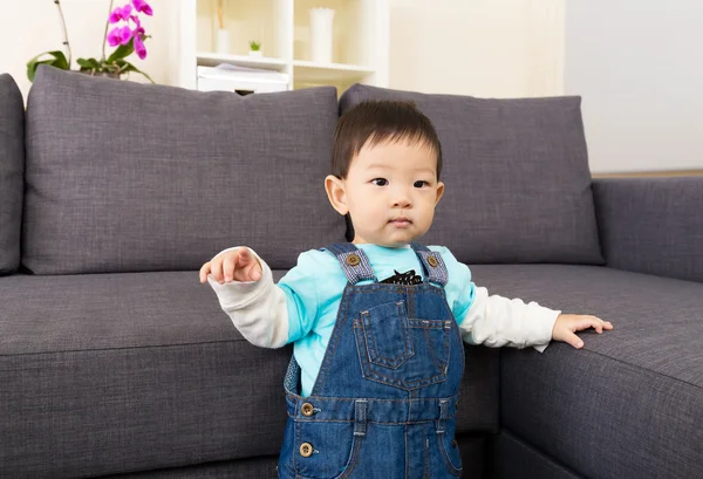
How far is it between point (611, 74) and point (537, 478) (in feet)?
7.28

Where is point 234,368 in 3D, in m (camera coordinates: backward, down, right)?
(-1.04, 0.19, -0.18)

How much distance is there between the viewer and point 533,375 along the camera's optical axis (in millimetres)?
1089

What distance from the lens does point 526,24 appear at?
360 centimetres

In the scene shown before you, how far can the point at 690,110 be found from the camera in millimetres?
2480

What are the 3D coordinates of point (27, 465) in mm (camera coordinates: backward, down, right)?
(-954, 310, -445)

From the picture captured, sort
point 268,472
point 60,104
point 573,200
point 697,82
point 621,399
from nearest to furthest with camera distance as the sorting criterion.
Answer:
1. point 621,399
2. point 268,472
3. point 60,104
4. point 573,200
5. point 697,82

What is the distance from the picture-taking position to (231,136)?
1.62m

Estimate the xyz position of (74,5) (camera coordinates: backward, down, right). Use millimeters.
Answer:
(-2807, -946, -1119)

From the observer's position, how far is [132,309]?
112cm

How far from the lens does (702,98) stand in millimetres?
2426

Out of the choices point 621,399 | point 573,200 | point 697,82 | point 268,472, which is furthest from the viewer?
point 697,82

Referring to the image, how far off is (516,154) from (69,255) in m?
1.12

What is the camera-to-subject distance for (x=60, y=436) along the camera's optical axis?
3.15 feet

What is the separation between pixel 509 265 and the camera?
1768 millimetres

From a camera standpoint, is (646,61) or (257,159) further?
(646,61)

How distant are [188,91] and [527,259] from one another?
948mm

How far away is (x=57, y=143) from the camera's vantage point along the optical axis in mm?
1509

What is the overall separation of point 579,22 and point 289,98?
1.94 meters

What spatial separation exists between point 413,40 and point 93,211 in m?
2.30

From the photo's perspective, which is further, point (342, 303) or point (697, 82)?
point (697, 82)

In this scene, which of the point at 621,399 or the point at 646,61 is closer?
the point at 621,399

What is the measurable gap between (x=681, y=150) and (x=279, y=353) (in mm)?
2015
